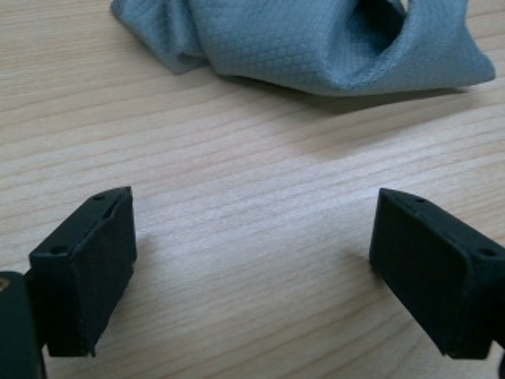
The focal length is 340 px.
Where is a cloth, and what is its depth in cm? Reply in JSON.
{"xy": [313, 38], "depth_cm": 10.8}
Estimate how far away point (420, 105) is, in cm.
13.7
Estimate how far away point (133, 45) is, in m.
0.15
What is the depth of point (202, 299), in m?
0.10
